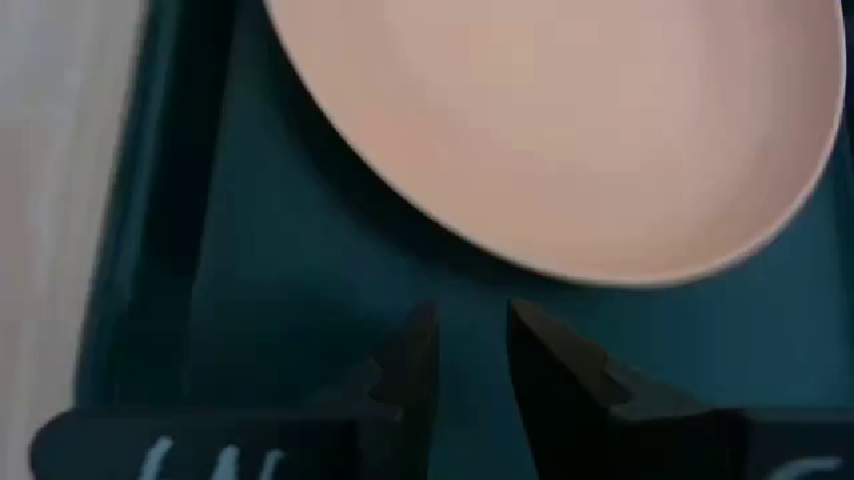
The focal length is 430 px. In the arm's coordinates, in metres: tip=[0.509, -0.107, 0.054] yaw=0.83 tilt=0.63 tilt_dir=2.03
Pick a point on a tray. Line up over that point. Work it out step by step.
Tray: at (271, 258)
Spot straight below the gripper: (428, 321)
Error right in the picture ~ -0.052 m
Error up in the picture ~ 0.019 m
Picture right, in the arm's axes = (cos(yaw), sin(yaw)) = (cos(0.83), sin(0.83)) = (0.675, 0.738)
Picture up, in the arm's axes = (-sin(yaw), cos(yaw)) = (-0.738, 0.675)
Move = error right * picture right + error up * picture up = -0.052 * (0.675, 0.738) + 0.019 * (-0.738, 0.675) = (-0.049, -0.026) m
New position = tip + move = (0.509, -0.107) + (-0.049, -0.026) = (0.460, -0.133) m
Distance to move = sqrt((-0.049)**2 + (-0.026)**2) = 0.055 m
Already lined up (within 0.02 m)? 0.055 >= 0.02, so no
